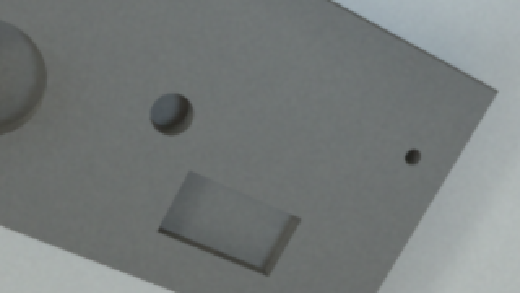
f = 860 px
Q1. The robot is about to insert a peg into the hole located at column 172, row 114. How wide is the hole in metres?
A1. approximately 0.010 m

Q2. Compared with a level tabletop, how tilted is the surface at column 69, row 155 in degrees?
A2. approximately 0 deg

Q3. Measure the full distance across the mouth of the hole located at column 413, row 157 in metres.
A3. approximately 0.004 m

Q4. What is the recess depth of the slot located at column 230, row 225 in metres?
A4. approximately 0.004 m

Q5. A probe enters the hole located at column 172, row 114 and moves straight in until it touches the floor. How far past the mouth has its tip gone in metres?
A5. approximately 0.007 m

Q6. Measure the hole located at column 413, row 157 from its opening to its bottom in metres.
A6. approximately 0.005 m

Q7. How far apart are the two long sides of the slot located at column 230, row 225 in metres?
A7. approximately 0.016 m

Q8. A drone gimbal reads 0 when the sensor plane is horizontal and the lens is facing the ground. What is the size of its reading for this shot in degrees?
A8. approximately 23 deg

